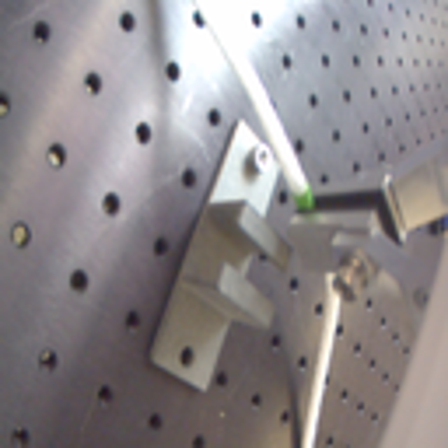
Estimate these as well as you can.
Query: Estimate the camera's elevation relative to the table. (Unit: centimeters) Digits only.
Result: 13.1
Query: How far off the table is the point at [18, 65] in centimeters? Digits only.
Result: 0.0
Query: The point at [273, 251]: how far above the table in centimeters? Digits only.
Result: 2.8
